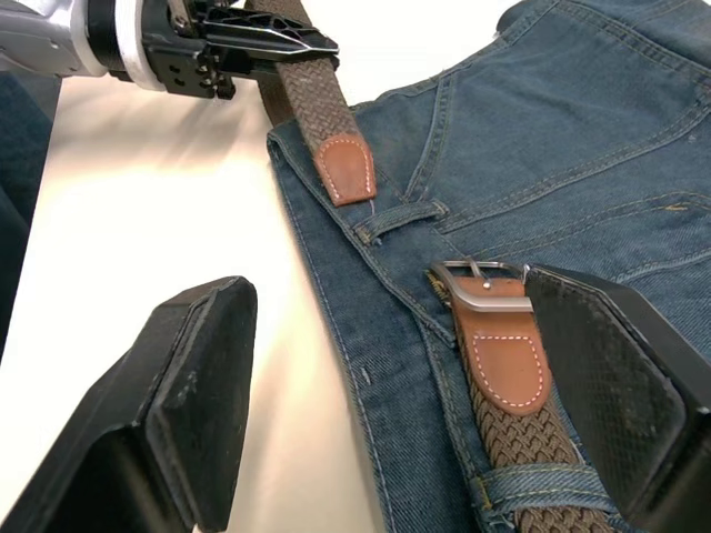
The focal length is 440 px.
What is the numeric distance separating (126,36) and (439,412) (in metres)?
0.26

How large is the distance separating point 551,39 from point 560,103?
71 millimetres

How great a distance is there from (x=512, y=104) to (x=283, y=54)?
0.559 feet

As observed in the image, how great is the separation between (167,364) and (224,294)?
2.1 cm

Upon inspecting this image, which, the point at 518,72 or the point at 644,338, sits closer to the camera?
the point at 644,338

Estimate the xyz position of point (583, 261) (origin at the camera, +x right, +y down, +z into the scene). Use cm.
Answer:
(11.9, 0.1, 22.6)

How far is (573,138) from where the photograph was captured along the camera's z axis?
0.28 metres

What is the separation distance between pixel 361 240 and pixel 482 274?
0.07 metres

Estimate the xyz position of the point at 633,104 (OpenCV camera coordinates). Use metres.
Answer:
(0.180, -0.100, 0.279)

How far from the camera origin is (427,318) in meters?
0.20

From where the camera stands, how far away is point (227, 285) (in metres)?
0.09

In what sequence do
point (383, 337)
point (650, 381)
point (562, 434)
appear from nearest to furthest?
point (650, 381), point (562, 434), point (383, 337)

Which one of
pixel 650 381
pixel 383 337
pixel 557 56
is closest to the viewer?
pixel 650 381

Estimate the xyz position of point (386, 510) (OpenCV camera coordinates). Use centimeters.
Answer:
(1.1, 8.9, 15.3)

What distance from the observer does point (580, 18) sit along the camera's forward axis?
1.080ft

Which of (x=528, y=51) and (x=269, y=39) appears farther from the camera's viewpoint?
(x=528, y=51)

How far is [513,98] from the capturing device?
0.32 metres

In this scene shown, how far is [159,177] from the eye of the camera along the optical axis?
32.7 centimetres

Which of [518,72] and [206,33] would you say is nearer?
[206,33]

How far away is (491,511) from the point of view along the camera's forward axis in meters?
0.14

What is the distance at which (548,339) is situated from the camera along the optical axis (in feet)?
0.30

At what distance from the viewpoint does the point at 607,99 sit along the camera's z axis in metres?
0.29
